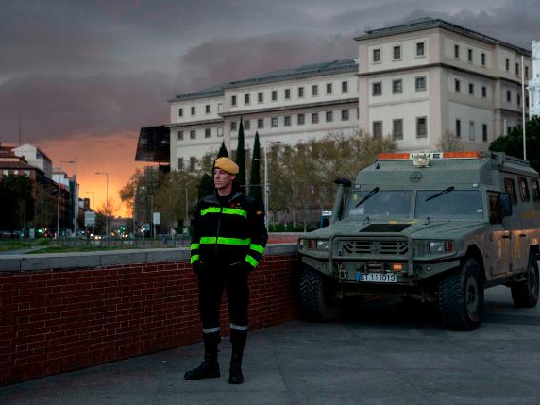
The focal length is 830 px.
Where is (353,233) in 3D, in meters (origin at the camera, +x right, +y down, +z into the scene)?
(1.14, 0.42, 11.28)

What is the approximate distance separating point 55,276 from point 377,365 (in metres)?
3.43

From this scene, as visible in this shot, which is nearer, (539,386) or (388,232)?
(539,386)

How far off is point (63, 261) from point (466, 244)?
544 cm

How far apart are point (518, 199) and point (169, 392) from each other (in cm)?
868

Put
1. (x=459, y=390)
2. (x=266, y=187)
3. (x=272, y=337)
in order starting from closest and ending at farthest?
(x=459, y=390) → (x=272, y=337) → (x=266, y=187)

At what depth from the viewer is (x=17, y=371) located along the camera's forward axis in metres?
7.70

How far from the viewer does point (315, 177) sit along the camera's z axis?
76465 millimetres

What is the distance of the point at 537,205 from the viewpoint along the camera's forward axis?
1538 cm

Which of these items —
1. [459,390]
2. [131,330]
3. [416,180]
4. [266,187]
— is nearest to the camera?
[459,390]

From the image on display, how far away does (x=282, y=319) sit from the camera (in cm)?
1221

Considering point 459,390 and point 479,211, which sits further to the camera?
point 479,211

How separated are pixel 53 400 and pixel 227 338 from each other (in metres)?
3.85

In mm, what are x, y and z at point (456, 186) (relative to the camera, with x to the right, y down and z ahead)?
(2856, -246, 12629)

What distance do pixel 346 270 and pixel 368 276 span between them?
1.09ft

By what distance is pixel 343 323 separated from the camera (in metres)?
12.3

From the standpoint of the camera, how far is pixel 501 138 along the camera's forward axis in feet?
259

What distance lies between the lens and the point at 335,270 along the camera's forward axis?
37.3 feet

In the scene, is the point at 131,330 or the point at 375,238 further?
the point at 375,238

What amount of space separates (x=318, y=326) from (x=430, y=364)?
325 centimetres

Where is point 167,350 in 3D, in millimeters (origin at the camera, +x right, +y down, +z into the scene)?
(-1184, 1715, 9646)

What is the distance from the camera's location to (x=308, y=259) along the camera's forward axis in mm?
11717

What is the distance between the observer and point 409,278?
10857 mm
